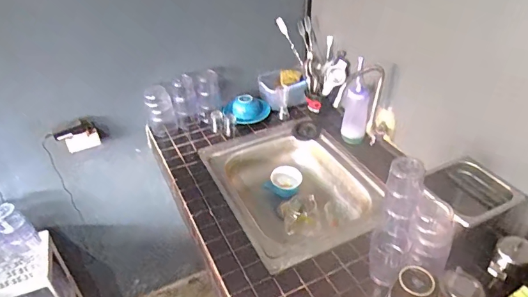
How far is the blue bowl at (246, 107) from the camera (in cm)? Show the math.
Edges: (222, 109), (271, 109)
Physical size ≈ 16.6 cm
Size in the image = 271 − 222 = 49 px
Focal length ≈ 390 px
Distance from the camera = focal length × physical size / size in the image = 390 × 16.6 / 49 = 132.1 cm
